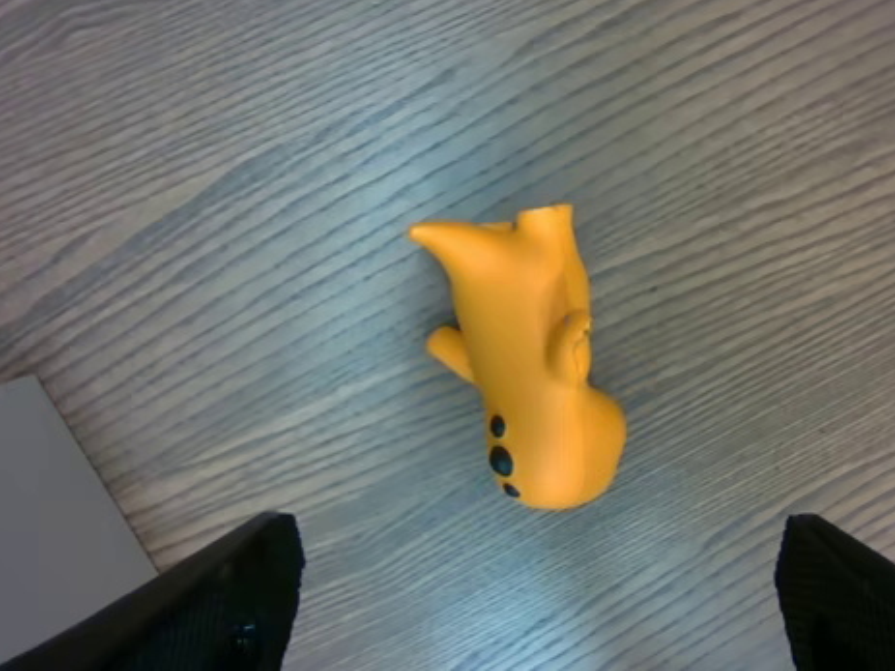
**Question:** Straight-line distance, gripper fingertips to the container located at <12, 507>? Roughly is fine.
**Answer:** 275 mm

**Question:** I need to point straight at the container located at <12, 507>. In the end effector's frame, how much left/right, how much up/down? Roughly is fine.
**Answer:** left 216 mm, down 108 mm

